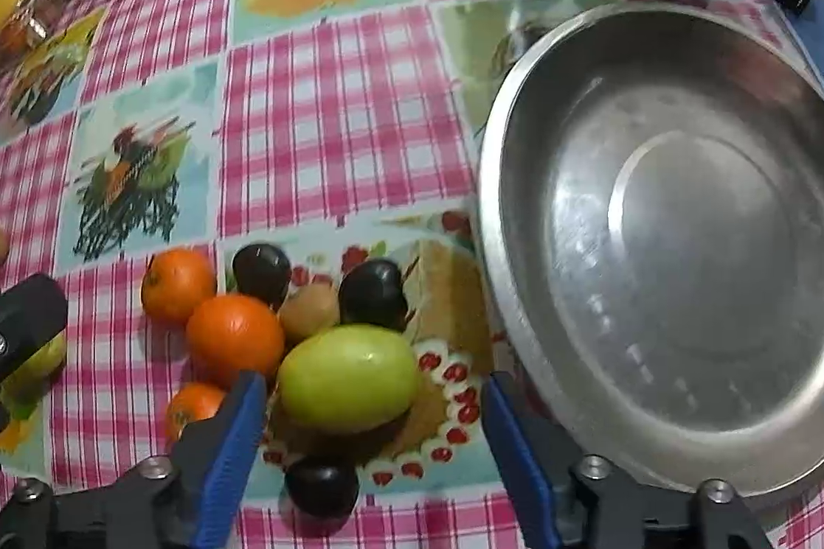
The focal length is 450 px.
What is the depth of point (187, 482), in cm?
7.3
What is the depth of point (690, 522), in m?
0.06
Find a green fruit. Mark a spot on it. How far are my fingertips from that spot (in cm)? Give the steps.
Where the fingertips would meet: pixel (373, 389), depth ~ 12.9 cm
Green fruit: pixel (353, 377), depth ~ 14.6 cm
Ahead = object depth - fingertip depth = 14.6 - 12.9 = 1.7 cm
Right of the fingertips ~ -0.6 cm
Down from the fingertips ~ 0.1 cm
Total distance = sqrt(ahead**2 + right**2 + down**2) = sqrt(1.7**2 + (-0.6)**2 + 0.1**2) = 1.8 cm
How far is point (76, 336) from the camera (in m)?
0.21
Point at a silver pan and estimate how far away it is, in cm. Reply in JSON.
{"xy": [685, 231], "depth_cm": 17.0}
